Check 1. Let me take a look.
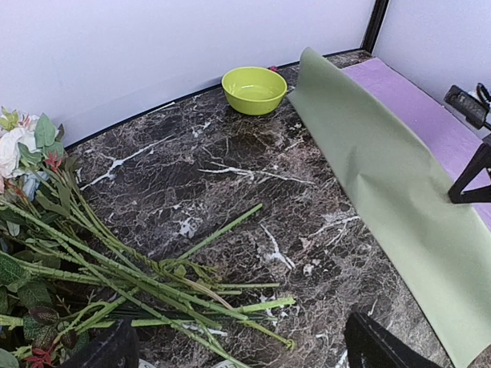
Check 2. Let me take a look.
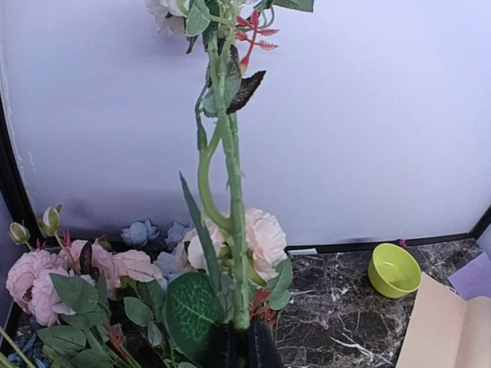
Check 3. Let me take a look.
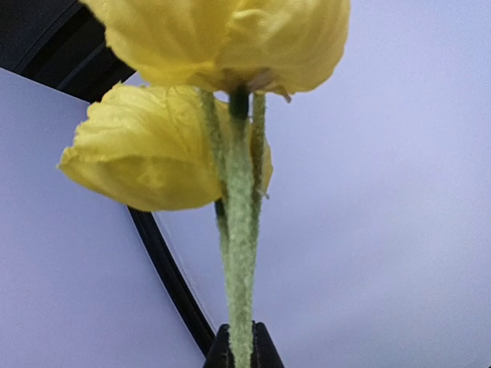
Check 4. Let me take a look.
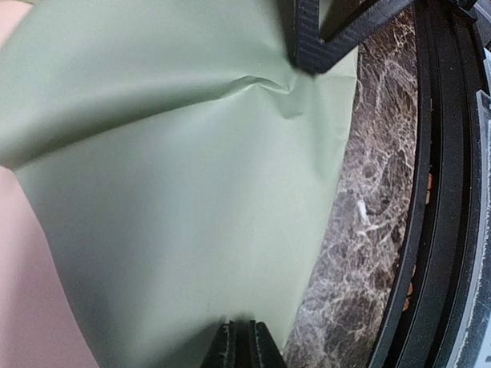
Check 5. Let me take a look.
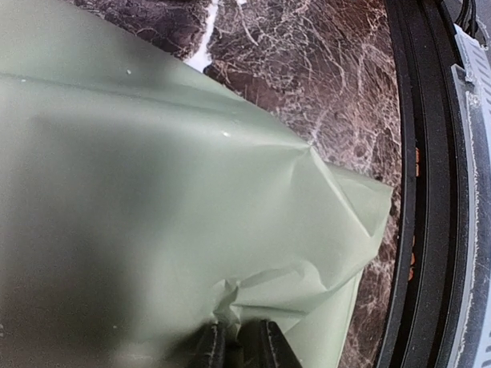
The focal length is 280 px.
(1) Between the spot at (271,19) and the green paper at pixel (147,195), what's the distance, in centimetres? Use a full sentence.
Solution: The spot at (271,19) and the green paper at pixel (147,195) sit about 12.1 centimeters from each other.
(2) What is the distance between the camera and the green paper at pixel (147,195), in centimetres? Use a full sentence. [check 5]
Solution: Judging by eye, the green paper at pixel (147,195) is 7.5 centimeters from the camera.
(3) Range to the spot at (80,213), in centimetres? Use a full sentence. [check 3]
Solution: The distance between the lens and the spot at (80,213) is 37.3 centimeters.
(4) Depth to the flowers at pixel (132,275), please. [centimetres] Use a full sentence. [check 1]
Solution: Looking through the camera, the flowers at pixel (132,275) are about 24.5 centimeters away.
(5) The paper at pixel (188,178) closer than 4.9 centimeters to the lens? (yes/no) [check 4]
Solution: No
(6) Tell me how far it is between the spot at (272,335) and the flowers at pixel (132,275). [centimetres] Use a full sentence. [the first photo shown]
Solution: The distance of the spot at (272,335) from the flowers at pixel (132,275) is about 15.8 centimeters.
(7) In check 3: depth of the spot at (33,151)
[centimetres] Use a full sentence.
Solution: The spot at (33,151) is at a depth of 32.4 centimeters.
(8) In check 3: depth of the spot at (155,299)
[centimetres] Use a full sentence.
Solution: Along the camera's viewing axis, the spot at (155,299) is 43.8 centimeters out.
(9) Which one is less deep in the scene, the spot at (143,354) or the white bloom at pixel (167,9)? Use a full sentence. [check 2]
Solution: Checking the spot at (143,354) against the white bloom at pixel (167,9), the one with less depth is the white bloom at pixel (167,9).
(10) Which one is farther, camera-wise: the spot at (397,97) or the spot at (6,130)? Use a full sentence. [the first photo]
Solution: Comparing the spot at (6,130) and the spot at (397,97), the more distant object is the spot at (397,97).
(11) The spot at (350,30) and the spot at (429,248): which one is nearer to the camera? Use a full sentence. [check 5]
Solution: When the spot at (350,30) and the spot at (429,248) are compared by distance to the camera, the closer is the spot at (429,248).
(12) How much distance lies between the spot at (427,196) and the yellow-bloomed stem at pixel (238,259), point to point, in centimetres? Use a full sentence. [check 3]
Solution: The spot at (427,196) and the yellow-bloomed stem at pixel (238,259) are 46.2 centimeters apart.
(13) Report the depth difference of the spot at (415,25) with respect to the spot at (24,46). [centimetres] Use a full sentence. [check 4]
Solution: The range offset of the spot at (415,25) beyond the spot at (24,46) is 5.8 centimeters.
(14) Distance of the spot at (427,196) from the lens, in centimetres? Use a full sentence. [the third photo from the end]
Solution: Judging by eye, the spot at (427,196) is 40.1 centimeters from the camera.
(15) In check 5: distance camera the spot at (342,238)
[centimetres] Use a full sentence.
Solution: The camera is separated from the spot at (342,238) by 8.5 centimeters.
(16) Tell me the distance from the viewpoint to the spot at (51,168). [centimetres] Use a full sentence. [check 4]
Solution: The camera is separated from the spot at (51,168) by 8.8 centimeters.
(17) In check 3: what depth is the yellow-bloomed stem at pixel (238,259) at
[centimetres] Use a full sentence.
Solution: Measured from the camera, the yellow-bloomed stem at pixel (238,259) is 6.3 centimeters away.
